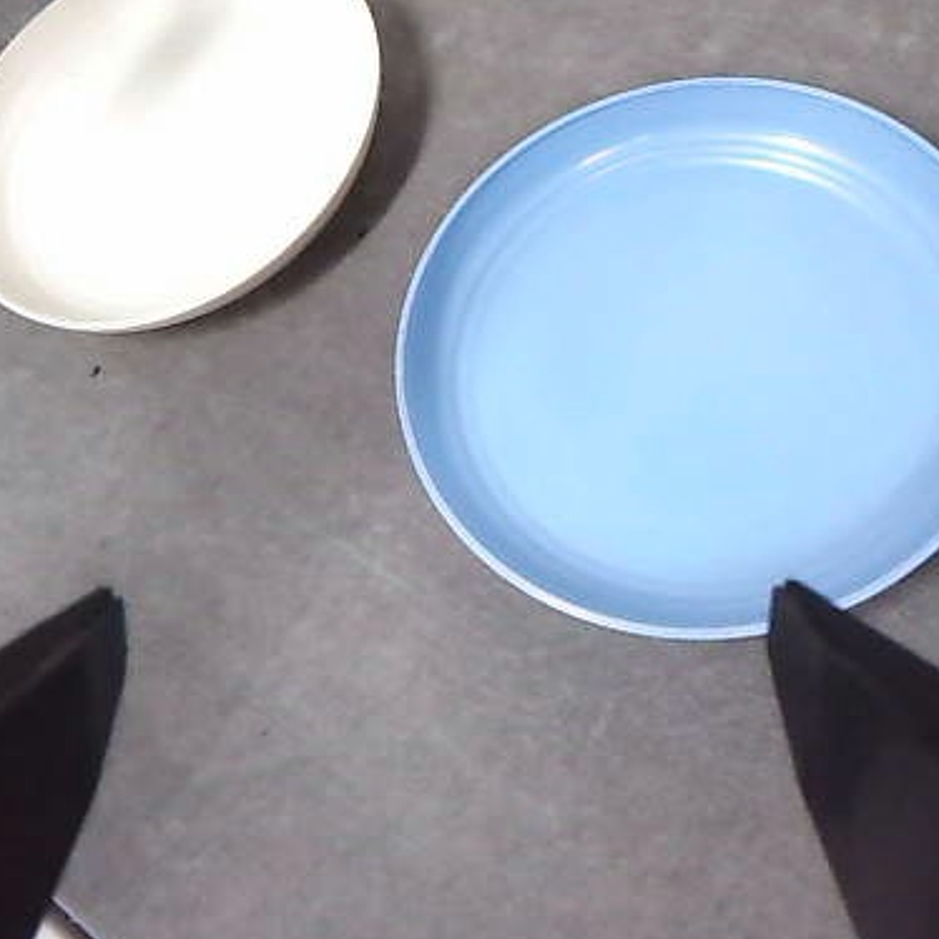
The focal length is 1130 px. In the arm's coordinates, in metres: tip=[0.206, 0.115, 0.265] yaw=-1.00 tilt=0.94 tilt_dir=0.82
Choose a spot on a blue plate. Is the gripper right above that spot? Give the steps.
Blue plate: at (719, 355)
Spot straight below the gripper: (716, 868)
Error right in the picture ≈ 0.021 m
Error up in the picture ≈ 0.157 m
Picture right, in the arm's axes = (cos(yaw), sin(yaw)) = (cos(-1.00), sin(-1.00)) = (0.540, -0.841)
Picture up, in the arm's axes = (-sin(yaw), cos(yaw)) = (0.841, 0.540)
Move = error right · picture right + error up · picture up = 0.021 · (0.540, -0.841) + 0.157 · (0.841, 0.540) = (0.143, 0.067) m
Goal = tip + move = (0.206, 0.115) + (0.143, 0.067) = (0.349, 0.182) m
Length of the move = √(0.143² + 0.067²) = 0.158 m
Lined up (within 0.02 m)? 0.158 ≥ 0.02, so no
